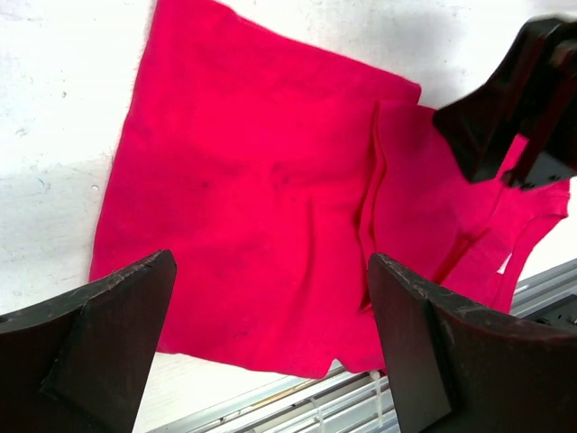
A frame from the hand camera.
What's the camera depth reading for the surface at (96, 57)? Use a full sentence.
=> From the lens, the surface at (96, 57) is about 20.5 centimeters away.
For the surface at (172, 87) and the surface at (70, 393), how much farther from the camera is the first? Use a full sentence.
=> The front-to-back separation from the surface at (70, 393) back to the surface at (172, 87) is 14.2 centimeters.
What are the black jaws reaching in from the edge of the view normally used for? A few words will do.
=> Gripping and picking up objects
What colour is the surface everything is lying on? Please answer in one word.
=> White
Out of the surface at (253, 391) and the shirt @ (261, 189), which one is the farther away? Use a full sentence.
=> Between the shirt @ (261, 189) and the surface at (253, 391), the one that lies farther from the camera is the surface at (253, 391).
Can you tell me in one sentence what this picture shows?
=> A bright pinkish-red piece of fabric, possibly a garment, lies partly folded on a pale speckled surface beside a metal track, with black gripper parts in view.
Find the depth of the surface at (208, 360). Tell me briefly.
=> The depth at the surface at (208, 360) is 26.7 centimeters.
